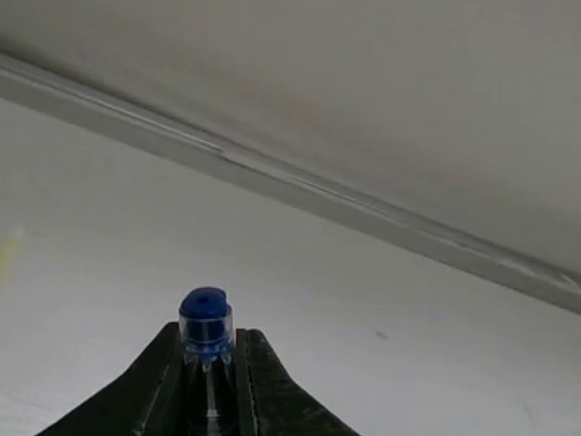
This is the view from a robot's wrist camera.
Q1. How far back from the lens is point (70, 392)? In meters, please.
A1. About 0.355 meters from the camera.

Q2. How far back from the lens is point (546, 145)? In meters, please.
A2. About 0.484 meters from the camera.

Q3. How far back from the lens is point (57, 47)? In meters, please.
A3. About 0.440 meters from the camera.

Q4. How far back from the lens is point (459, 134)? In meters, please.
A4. About 0.479 meters from the camera.

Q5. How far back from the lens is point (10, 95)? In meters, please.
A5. About 0.428 meters from the camera.

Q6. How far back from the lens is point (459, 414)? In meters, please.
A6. About 0.509 meters from the camera.

